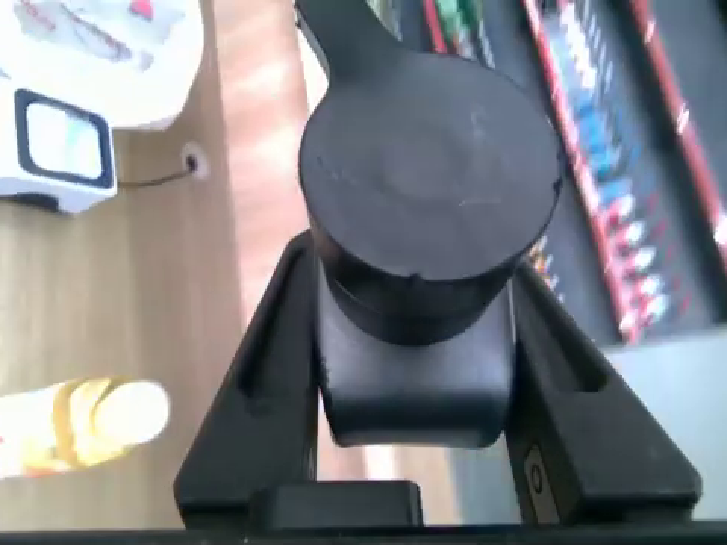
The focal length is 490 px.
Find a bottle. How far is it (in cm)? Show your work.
Position in the image: (61, 429)
Opposite edges: (54, 385), (72, 470)
Apparent size = √((72 - 54)² + (470 - 385)²) = 87 px
True size ≈ 5.9 cm
Distance = focal length × true size / apparent size = 490 × 5.9 / 87 = 33.2 cm
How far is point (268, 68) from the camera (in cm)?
84.5
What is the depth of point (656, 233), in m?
2.064
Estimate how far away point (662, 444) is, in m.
0.073
